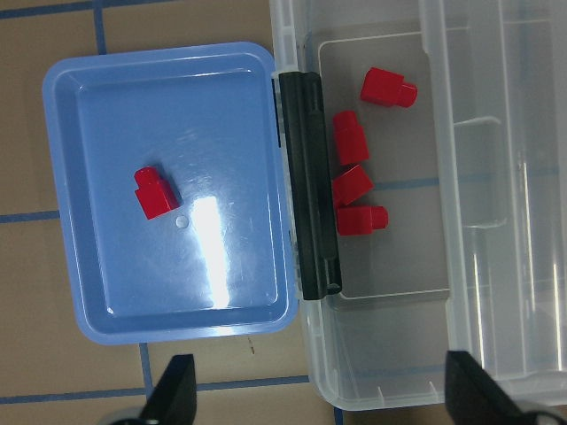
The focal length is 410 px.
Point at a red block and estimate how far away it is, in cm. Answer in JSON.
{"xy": [156, 197], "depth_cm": 46.9}
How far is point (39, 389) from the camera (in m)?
0.53
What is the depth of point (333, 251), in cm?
33.0
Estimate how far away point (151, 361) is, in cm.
52.4
